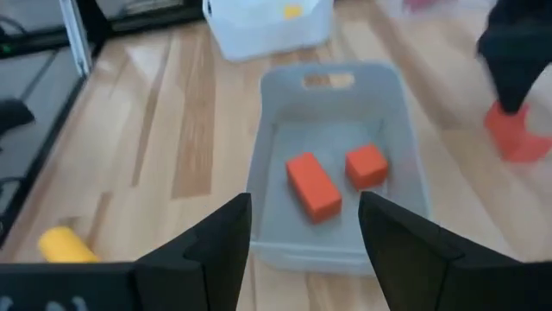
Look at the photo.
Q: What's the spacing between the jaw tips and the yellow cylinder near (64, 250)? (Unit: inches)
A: Approximately 10.3 inches
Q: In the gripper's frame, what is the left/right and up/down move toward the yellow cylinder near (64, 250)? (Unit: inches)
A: Left: 8.2 inches / down: 4.4 inches
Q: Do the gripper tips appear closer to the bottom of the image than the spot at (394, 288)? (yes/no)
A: No
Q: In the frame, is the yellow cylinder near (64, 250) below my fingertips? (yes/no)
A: Yes
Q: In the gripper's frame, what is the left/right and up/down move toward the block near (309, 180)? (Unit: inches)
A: Right: 0.7 inches / down: 2.2 inches
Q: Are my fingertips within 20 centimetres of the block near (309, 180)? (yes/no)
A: Yes
